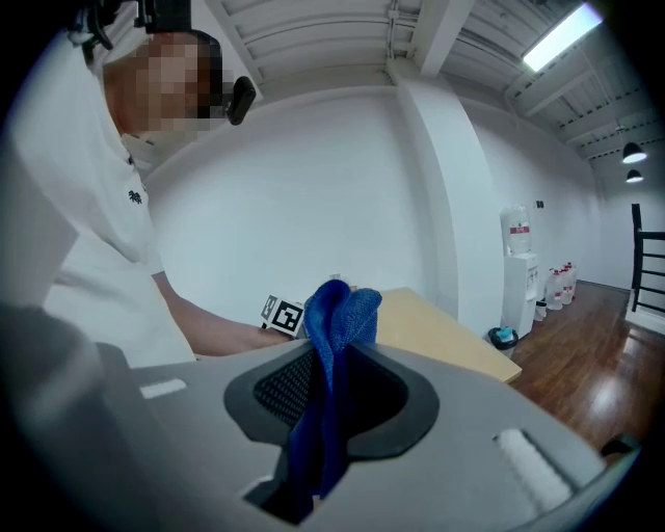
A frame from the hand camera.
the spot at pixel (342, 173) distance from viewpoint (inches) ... 45
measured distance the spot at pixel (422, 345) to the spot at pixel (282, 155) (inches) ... 62
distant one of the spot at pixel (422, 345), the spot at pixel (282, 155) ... spot at pixel (282, 155)
